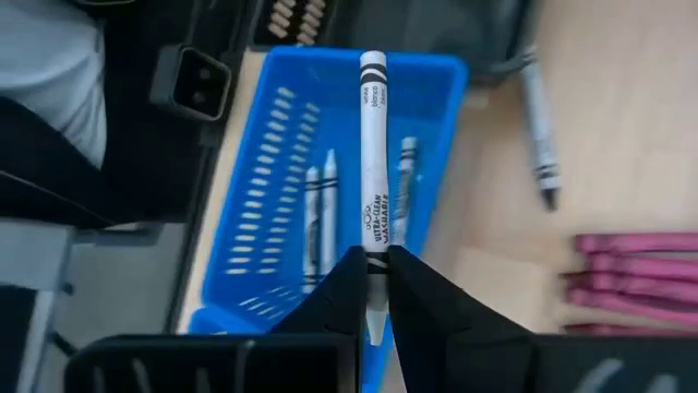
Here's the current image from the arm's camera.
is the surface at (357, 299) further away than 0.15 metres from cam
Nope

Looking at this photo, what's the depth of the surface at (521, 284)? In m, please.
From the look of it, the surface at (521, 284) is 0.179 metres from the camera.

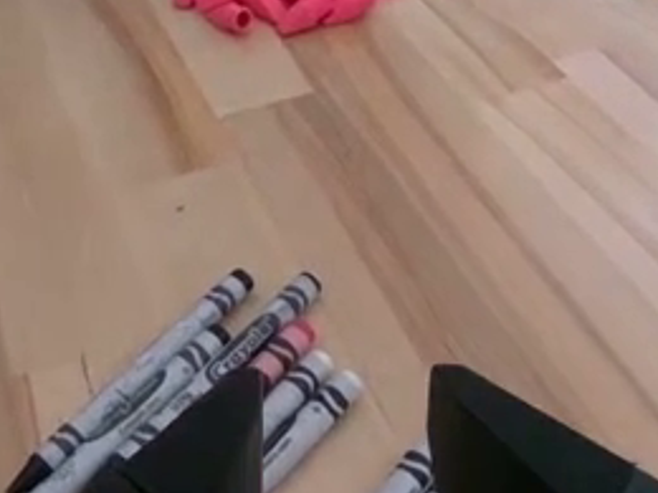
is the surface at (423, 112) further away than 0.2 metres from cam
Yep

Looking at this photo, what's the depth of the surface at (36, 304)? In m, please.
From the look of it, the surface at (36, 304) is 0.248 metres from the camera.

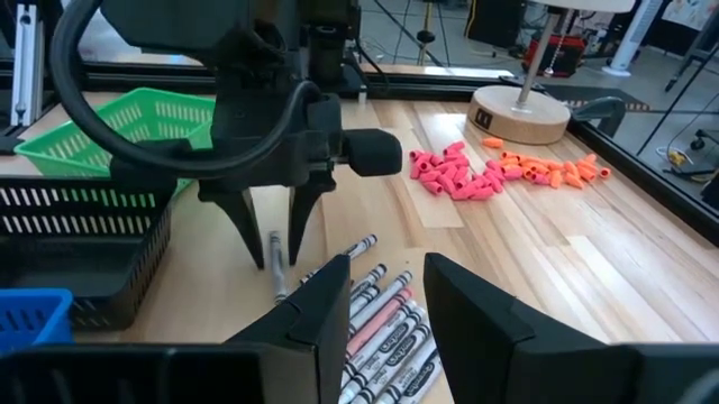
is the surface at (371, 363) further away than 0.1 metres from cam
Yep

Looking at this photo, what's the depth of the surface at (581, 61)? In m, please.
From the look of it, the surface at (581, 61) is 3.555 metres from the camera.

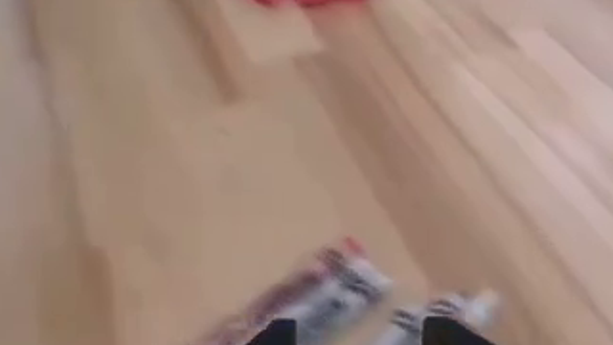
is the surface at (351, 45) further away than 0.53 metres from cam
Nope

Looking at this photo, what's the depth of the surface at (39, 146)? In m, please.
From the look of it, the surface at (39, 146) is 0.269 metres from the camera.

